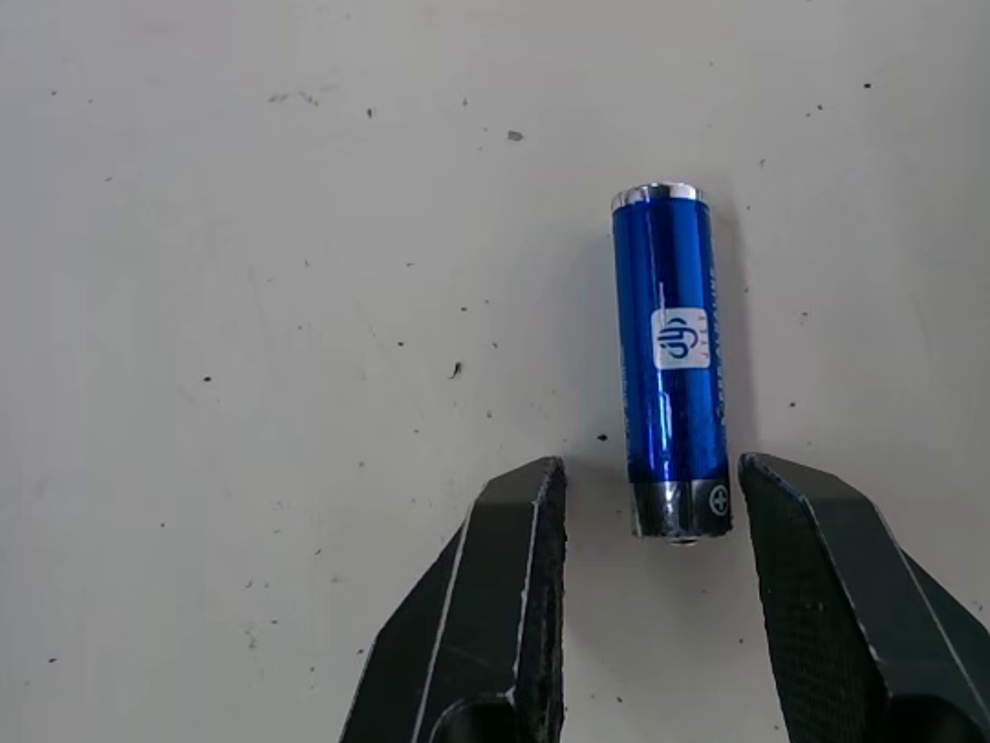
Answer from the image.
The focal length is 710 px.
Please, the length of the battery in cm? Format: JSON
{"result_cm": 4.9}
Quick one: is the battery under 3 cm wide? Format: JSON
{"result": true}
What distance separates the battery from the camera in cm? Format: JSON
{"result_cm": 9.6}
